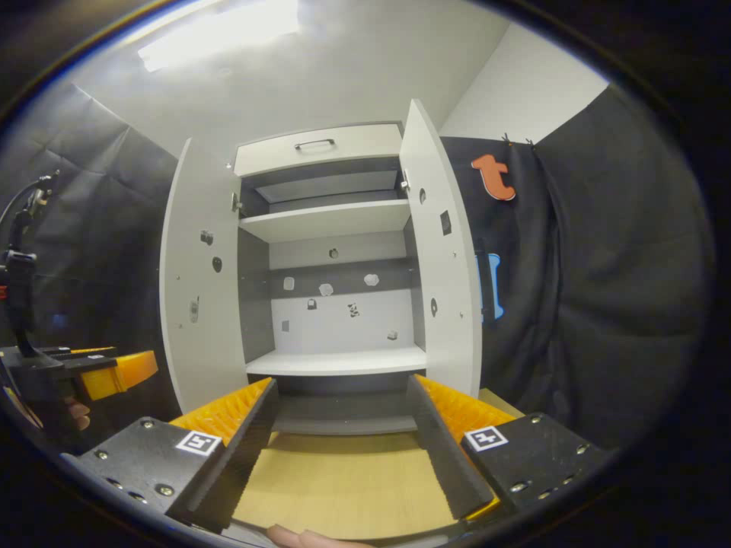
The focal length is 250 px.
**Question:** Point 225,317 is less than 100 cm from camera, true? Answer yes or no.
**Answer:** yes

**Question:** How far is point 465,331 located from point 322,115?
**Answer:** 2474 mm

